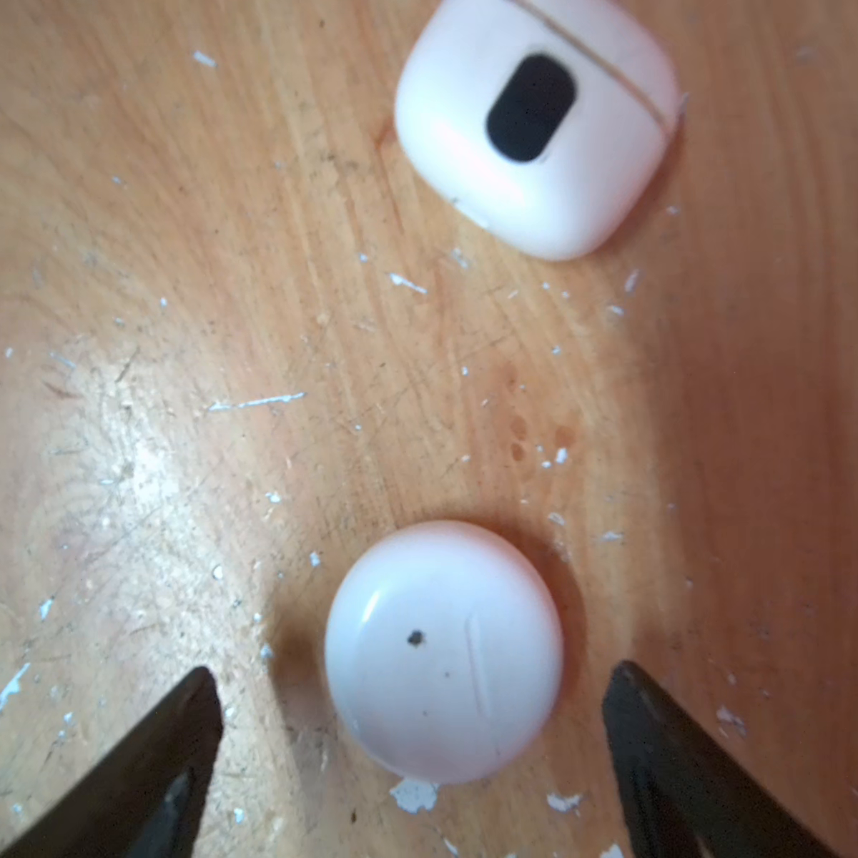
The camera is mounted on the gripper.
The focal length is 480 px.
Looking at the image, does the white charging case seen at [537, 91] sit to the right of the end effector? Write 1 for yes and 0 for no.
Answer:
1
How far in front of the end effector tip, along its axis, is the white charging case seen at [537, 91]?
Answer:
roughly 1.7 in
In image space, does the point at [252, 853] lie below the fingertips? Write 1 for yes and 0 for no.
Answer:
1
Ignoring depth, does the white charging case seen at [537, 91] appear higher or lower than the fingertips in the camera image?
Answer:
higher
